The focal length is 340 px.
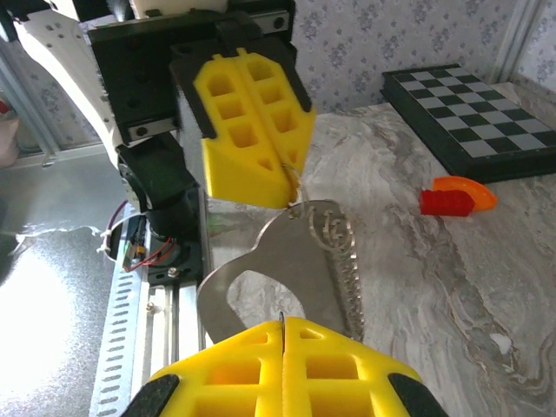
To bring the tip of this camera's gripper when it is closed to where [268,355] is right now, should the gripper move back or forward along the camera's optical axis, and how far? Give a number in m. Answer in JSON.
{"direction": "back", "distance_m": 0.022}

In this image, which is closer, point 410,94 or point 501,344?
point 501,344

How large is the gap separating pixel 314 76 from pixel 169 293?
0.53 metres

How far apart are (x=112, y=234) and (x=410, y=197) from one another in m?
0.45

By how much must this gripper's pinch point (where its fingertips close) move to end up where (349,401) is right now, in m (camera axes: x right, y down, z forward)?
(0.011, -0.001, -0.034)

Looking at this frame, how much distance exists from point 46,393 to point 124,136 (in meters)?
0.33

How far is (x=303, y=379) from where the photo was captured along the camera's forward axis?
63 mm

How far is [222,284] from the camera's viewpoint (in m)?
0.15

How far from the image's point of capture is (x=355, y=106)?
0.79 m

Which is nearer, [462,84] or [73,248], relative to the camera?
[73,248]

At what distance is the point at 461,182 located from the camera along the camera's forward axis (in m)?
0.50

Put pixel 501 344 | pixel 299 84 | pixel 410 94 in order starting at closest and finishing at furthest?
pixel 299 84 → pixel 501 344 → pixel 410 94

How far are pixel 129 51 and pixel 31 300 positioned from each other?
1.412 ft

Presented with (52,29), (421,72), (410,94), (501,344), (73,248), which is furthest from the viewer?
(421,72)

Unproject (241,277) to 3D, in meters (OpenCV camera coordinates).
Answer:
(-0.049, 0.088, 0.433)

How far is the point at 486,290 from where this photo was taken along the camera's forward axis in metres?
0.39

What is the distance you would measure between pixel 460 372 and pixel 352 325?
0.766 ft

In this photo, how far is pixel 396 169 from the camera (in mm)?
565

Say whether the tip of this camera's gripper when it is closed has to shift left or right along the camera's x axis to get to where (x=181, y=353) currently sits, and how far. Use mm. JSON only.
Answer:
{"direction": "left", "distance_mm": 108}

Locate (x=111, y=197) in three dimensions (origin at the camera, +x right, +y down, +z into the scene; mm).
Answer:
(-283, -19, 570)

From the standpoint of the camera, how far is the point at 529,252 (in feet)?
1.40

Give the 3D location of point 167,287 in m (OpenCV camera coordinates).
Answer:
(-0.143, 0.101, 0.432)

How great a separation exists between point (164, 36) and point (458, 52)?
812mm

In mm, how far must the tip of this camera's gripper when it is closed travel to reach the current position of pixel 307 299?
72

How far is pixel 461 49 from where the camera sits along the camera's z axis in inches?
29.64

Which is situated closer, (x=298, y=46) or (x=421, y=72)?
(x=298, y=46)

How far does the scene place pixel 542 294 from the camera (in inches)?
15.09
